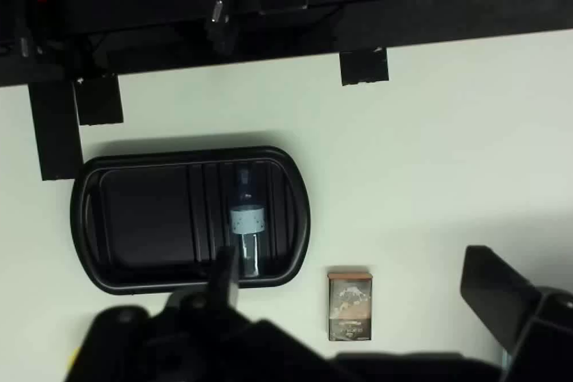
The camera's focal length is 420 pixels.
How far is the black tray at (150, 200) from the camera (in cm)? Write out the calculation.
True size ≈ 25.9 cm
Edge pixels: (71, 229), (309, 213)
Apparent size = √((309 - 71)² + (229 - 213)²) = 239 px
Depth = focal length · true size / apparent size = 420 · 25.9 / 239 = 45.5 cm
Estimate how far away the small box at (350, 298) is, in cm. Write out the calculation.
True size ≈ 8.0 cm
Edge pixels: (350, 272), (350, 340)
Apparent size = 340 - 272 = 68 px
Depth = focal length · true size / apparent size = 420 · 8.0 / 68 = 49.4 cm
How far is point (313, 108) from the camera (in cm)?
44.9
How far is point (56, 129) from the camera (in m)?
0.461
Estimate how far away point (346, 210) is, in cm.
46.9
